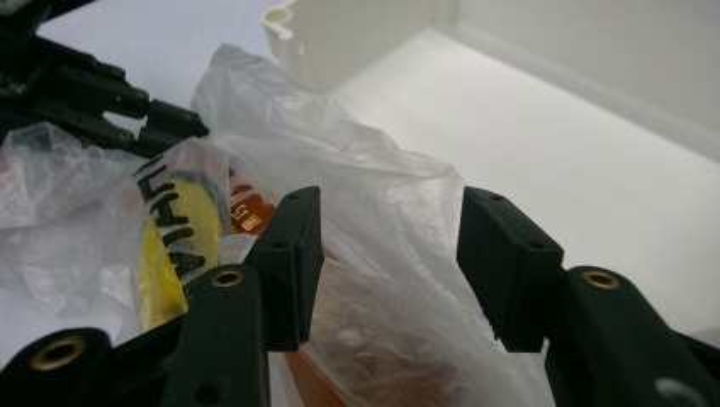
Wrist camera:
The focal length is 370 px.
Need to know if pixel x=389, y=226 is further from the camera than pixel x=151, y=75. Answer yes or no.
no

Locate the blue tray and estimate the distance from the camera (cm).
I can't tell, because I don't see any blue tray.

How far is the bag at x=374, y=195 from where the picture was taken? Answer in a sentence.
The bag at x=374, y=195 sits 21.6 cm from the camera.

